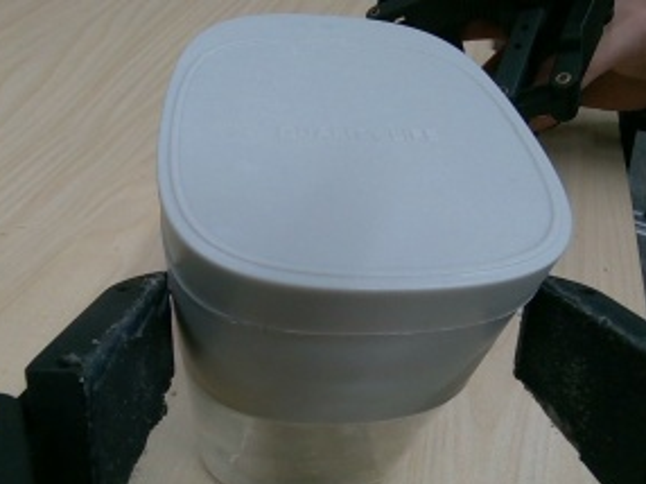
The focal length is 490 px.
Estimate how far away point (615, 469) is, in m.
0.073
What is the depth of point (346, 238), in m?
0.069
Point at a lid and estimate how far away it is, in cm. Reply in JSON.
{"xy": [364, 197], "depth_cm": 7.4}
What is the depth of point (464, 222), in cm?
7.4
